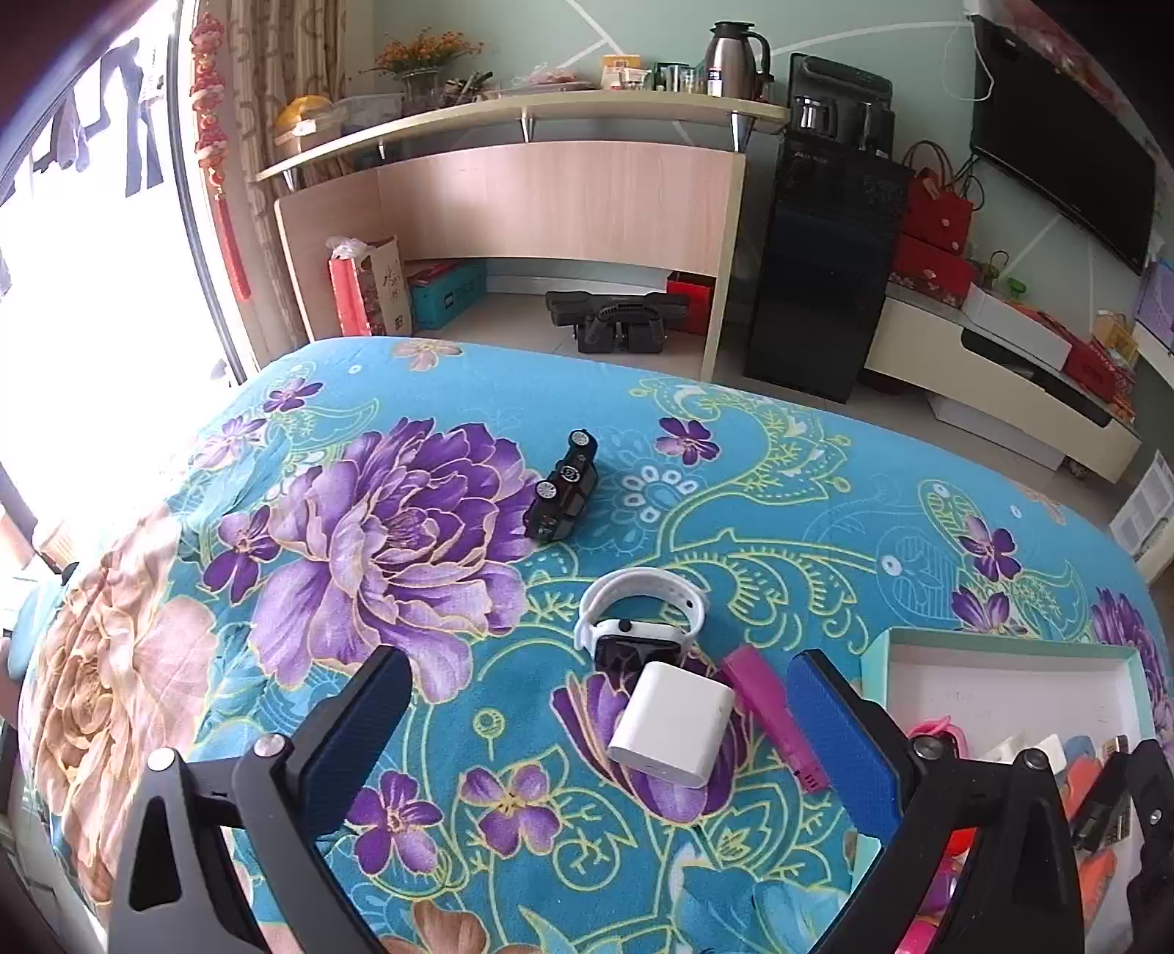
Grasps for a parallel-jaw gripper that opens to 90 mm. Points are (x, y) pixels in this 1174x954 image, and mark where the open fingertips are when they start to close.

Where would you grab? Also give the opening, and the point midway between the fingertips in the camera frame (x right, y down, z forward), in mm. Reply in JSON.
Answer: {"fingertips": [[557, 650], [743, 688]], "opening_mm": 87, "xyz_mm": [25, 69, 192]}

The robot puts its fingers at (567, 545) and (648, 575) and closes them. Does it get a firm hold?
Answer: No

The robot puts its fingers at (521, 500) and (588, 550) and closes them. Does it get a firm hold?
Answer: Yes

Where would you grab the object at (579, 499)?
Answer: [[514, 500], [628, 492]]

